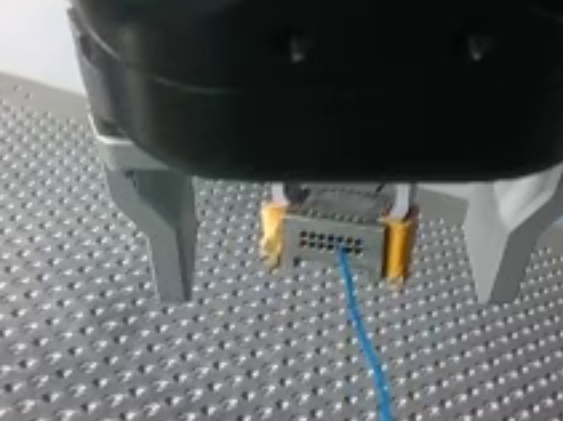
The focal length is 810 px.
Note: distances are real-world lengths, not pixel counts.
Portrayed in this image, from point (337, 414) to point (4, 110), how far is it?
41.6 cm

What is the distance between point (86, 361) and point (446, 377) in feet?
0.748

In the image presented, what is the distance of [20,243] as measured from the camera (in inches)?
20.89

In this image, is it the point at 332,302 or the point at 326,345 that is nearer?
the point at 326,345

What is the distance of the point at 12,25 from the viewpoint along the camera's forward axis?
40.33 inches

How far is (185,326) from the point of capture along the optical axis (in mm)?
496

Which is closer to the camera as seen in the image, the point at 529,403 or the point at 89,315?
the point at 89,315

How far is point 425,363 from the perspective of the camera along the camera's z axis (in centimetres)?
52.6

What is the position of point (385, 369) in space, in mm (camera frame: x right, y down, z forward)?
(66, 100, 510)

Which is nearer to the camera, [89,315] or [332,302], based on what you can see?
[89,315]

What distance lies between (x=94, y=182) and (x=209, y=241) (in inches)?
4.26

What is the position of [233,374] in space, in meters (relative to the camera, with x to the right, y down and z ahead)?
(-0.028, 0.096, 0.468)

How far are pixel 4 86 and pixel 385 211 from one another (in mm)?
497

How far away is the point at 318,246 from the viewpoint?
389 mm

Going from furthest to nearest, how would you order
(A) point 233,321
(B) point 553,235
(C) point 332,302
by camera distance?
(B) point 553,235 → (C) point 332,302 → (A) point 233,321

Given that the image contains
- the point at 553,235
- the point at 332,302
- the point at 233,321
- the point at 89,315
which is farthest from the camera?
the point at 553,235

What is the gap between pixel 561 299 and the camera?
0.651m

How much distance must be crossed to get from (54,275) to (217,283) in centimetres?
10.7

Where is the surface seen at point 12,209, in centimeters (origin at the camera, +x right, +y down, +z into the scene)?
(-18.8, -0.1, 56.6)

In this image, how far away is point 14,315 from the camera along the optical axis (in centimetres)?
46.9

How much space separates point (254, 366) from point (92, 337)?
9.7 centimetres

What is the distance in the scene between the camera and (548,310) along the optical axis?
63.1cm

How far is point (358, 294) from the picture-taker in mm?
578
